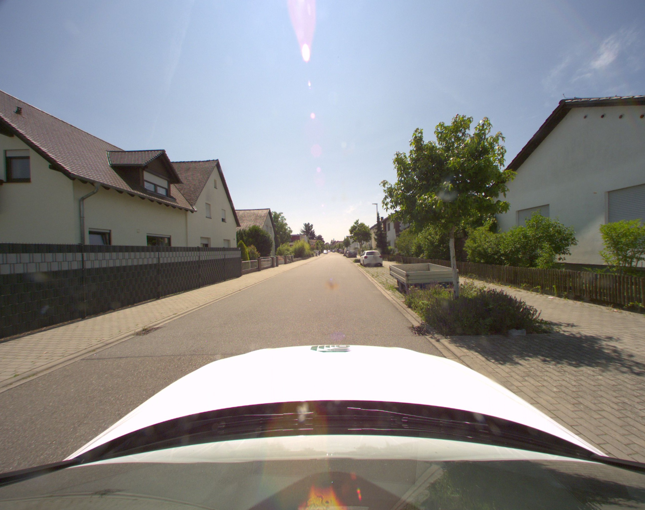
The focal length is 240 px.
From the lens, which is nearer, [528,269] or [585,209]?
[528,269]

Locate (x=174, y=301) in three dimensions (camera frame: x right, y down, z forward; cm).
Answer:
(-510, 157, 805)

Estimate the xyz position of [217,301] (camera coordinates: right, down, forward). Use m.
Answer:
(-3.63, 1.58, 7.99)

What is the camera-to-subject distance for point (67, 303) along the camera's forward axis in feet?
18.8

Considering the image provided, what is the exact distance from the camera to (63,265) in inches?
223

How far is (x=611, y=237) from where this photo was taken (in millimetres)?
6484

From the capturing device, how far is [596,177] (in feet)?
27.6

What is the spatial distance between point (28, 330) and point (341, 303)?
22.7ft

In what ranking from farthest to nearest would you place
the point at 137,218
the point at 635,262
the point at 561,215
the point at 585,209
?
1. the point at 137,218
2. the point at 561,215
3. the point at 585,209
4. the point at 635,262

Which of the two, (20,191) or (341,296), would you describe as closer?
(341,296)

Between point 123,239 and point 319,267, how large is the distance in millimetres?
14605

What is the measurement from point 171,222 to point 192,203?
2.30 metres

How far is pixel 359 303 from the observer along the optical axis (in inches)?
284

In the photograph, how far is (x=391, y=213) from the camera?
6.22 metres

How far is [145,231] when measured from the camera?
1239cm

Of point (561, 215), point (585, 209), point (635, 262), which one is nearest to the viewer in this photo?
point (635, 262)

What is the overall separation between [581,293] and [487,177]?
4.27 m

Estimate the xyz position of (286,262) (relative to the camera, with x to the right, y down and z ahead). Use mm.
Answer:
(-5049, 1094, 29849)

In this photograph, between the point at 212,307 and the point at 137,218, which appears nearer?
the point at 212,307

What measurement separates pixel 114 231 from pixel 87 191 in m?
1.81

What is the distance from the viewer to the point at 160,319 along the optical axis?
19.5 ft

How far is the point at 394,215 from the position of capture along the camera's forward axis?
645cm

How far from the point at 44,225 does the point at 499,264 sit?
1772 cm
